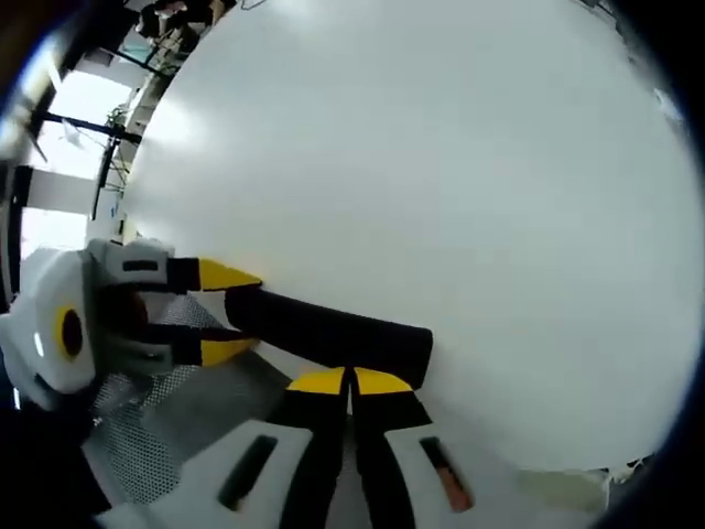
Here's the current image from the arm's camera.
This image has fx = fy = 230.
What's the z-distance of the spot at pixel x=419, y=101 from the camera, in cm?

Roughly 12.8 cm.

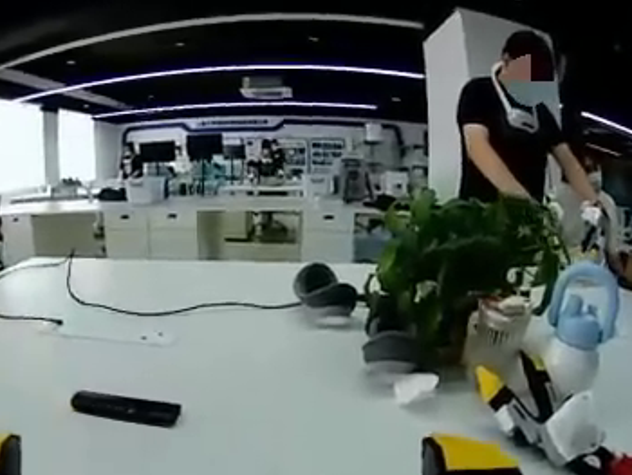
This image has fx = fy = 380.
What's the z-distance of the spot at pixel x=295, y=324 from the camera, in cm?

Roughly 74.5 cm.

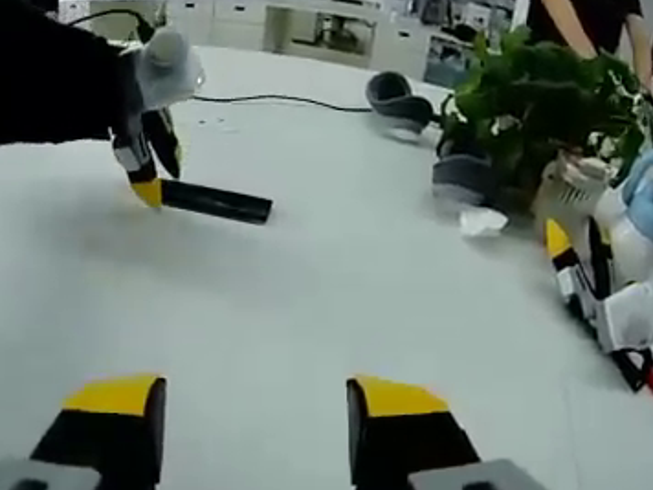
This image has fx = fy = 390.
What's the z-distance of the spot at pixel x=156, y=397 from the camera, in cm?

Roughly 9.5 cm.

